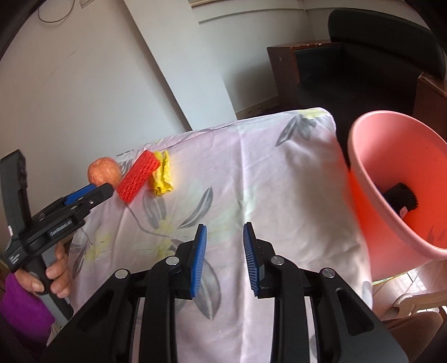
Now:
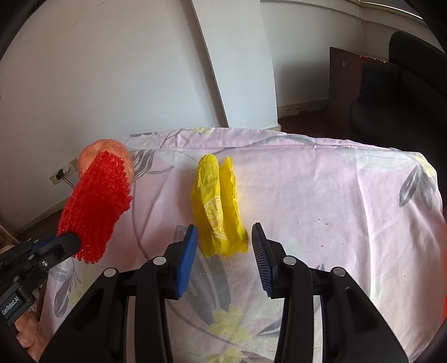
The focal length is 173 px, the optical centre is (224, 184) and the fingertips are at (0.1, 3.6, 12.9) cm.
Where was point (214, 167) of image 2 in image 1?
[158, 157]
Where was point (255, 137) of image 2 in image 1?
[182, 137]
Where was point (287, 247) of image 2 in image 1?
[192, 183]
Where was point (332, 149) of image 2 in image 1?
[223, 129]
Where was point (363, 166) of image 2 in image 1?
[244, 131]
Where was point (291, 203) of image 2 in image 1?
[197, 163]
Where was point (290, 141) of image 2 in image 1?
[199, 133]
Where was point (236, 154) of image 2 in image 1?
[172, 149]
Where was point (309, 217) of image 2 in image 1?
[206, 167]
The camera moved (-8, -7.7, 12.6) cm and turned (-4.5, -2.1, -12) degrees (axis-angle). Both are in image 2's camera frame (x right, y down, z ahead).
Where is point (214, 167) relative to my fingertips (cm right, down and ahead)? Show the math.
Match in image 1: (158, 157)
Lens distortion: too large to triangulate
Depth ≈ 15.0 cm
Right of the camera = (x − centre x) × depth ÷ focal length = (214 − 224) × 15.0 ÷ 173 = -0.9 cm
Down from the camera = (y − centre y) × depth ÷ focal length = (167 − 184) × 15.0 ÷ 173 = -1.5 cm
From the fingertips = (right, down, depth) − fingertips = (-0.9, -1.5, 15.0) − (0.1, 3.6, 12.9) = (-1.0, -5.1, 2.1) cm
Between the fingers? no
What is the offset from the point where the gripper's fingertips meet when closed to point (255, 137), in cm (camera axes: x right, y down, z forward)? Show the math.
Match in image 1: (182, 137)
Lens distortion: small
With the camera's turn undone = (182, 137) rotated by (4.5, 2.1, 12) degrees = (200, 115)
Parallax in x = 200 − 255 = -55 px
Pixels from centre = 200 − 224 = -24 px
Depth = (focal length × move right − pixels from centre × move ahead) ÷ parallax = (173 × (-8) − (-24) × 12.6) ÷ (-55) = (-1384 − (-302.4)) ÷ (-55) = -1081.6 ÷ (-55) = 19.7 cm
Right of the camera ≈ 3.6 cm
Down from the camera ≈ -5.5 cm
From the fingertips = (right, down, depth) − fingertips = (3.6, -5.5, 19.7) − (0.1, 3.6, 12.9) = (3.5, -9.1, 6.8) cm
Between the fingers? no
